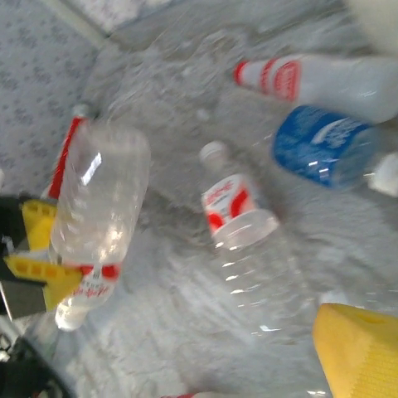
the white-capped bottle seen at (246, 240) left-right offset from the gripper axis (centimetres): right: 10.0
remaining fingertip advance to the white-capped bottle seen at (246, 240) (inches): 8.7
